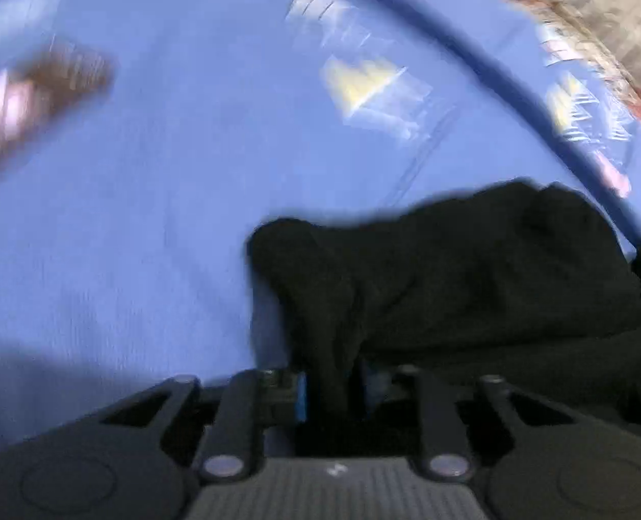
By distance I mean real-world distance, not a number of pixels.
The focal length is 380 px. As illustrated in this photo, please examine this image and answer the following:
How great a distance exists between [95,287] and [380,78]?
0.909ft

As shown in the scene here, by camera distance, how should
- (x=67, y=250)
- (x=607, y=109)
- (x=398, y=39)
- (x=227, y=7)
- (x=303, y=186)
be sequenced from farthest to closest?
1. (x=607, y=109)
2. (x=398, y=39)
3. (x=227, y=7)
4. (x=303, y=186)
5. (x=67, y=250)

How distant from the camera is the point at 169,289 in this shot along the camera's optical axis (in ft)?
0.471

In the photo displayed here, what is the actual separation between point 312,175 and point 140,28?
17.9 cm

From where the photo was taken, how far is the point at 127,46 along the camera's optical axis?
0.666ft

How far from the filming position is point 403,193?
0.766 feet

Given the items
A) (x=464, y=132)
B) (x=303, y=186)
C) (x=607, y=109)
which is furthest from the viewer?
(x=607, y=109)

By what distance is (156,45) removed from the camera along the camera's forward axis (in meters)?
0.214

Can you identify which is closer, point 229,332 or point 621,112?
point 229,332

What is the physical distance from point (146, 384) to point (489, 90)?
494 mm

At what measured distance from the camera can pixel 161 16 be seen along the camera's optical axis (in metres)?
0.233

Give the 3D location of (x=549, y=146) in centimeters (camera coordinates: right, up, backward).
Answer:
(30.6, 15.4, -42.6)

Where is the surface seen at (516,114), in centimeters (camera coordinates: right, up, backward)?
(25.6, 19.4, -42.6)

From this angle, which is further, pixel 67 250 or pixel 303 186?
pixel 303 186

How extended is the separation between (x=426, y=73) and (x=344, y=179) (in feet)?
0.757

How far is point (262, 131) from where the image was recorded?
0.684 feet

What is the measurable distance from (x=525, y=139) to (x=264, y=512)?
47.0 centimetres

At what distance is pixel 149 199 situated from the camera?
15.9 cm

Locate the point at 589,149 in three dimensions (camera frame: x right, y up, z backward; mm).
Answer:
(366, 154, -409)

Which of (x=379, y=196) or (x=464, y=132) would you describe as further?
(x=464, y=132)

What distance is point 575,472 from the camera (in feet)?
0.156

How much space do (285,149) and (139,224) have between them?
0.095 meters

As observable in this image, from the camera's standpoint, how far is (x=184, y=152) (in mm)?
180
